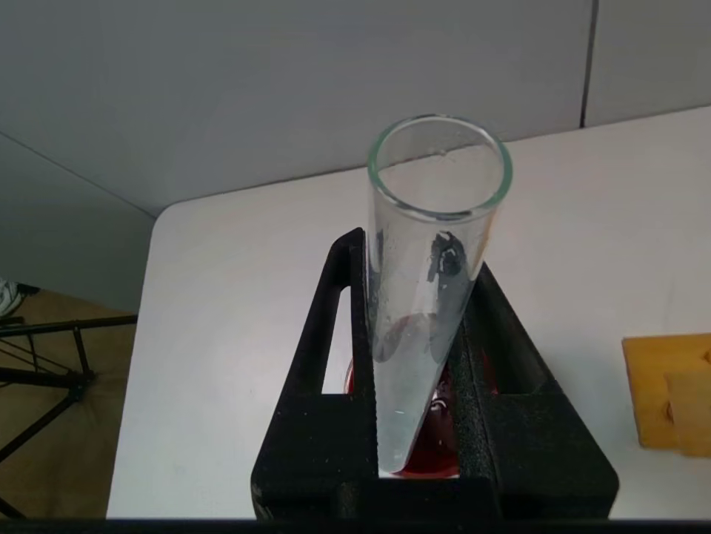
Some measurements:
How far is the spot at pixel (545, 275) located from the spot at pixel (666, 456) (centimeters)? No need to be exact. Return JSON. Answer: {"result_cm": 13}
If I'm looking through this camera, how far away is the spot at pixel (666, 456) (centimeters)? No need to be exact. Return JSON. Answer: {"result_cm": 27}
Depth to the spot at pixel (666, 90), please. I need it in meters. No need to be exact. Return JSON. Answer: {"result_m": 0.31}
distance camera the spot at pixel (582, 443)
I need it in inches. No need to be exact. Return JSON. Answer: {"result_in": 3}
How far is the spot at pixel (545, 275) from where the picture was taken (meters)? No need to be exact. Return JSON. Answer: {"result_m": 0.33}
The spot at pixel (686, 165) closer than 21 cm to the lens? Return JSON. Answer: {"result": false}
